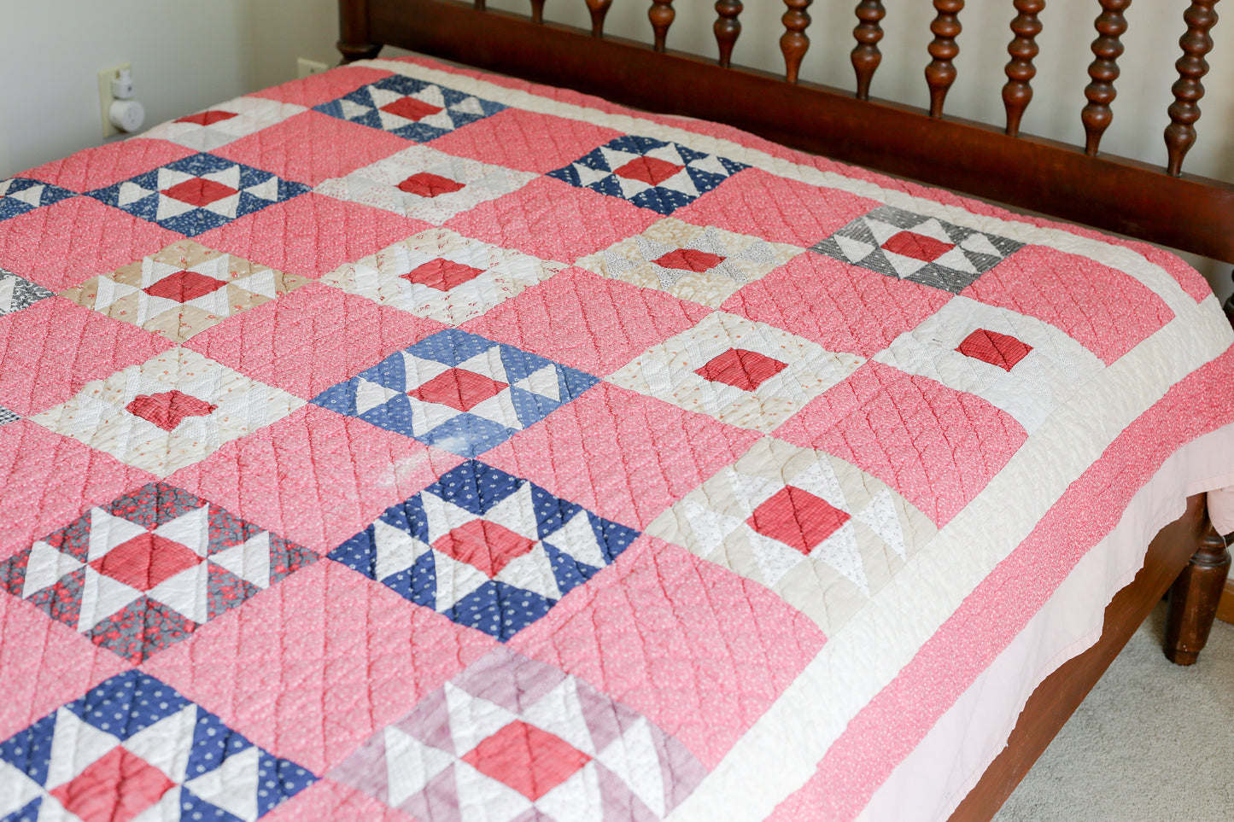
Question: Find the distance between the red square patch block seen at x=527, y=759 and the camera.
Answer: approximately 154 centimetres

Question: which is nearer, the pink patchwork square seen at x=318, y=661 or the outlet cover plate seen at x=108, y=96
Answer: the pink patchwork square

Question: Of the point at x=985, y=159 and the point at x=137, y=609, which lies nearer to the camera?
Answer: the point at x=137, y=609

